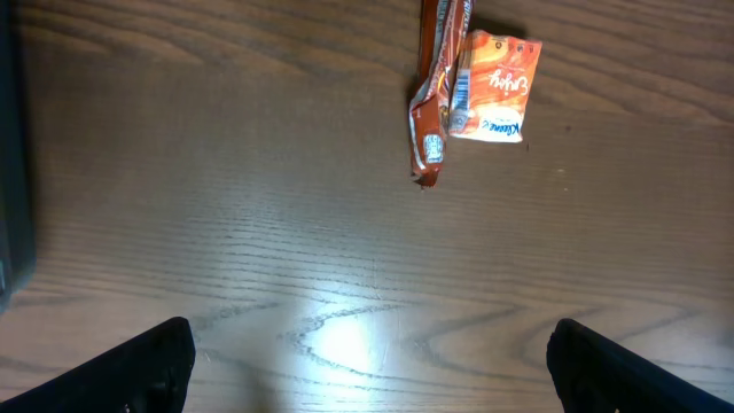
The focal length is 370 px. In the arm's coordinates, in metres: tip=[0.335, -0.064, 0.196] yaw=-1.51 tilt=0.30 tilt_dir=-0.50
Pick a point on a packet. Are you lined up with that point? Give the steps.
Packet: pixel (498, 62)
Spot straight below the gripper: (326, 198)
Gap right in the picture ≈ 0.117 m
Gap up in the picture ≈ 0.100 m
Picture right, in the arm's axes = (cos(yaw), sin(yaw)) = (cos(-1.51), sin(-1.51)) = (0.061, -0.998)
Picture up, in the arm's axes = (-sin(yaw), cos(yaw)) = (0.998, 0.061)
Move = gap right × picture right + gap up × picture up = 0.117 × (0.061, -0.998) + 0.100 × (0.998, 0.061) = (0.107, -0.111) m
New position = tip + move = (0.335, -0.064) + (0.107, -0.111) = (0.442, -0.175) m
Length of the move = √(0.107² + (-0.111)²) = 0.154 m
Lined up (within 0.02 m)? 0.154 ≥ 0.02, so no
